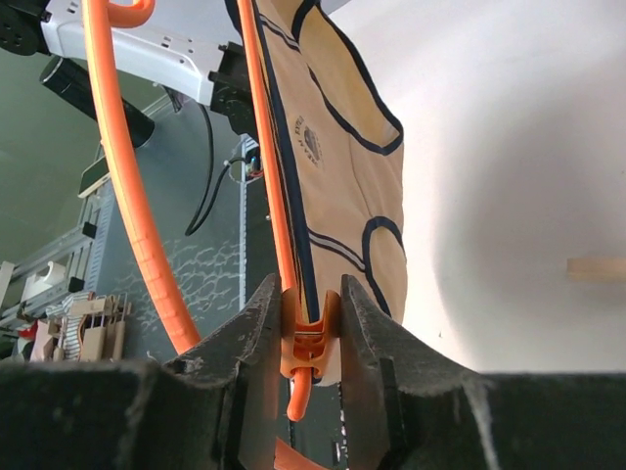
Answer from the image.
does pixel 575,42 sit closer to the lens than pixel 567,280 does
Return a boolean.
False
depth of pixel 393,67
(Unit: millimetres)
577
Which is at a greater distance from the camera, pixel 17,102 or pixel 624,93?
pixel 17,102
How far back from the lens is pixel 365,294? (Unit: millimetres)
118
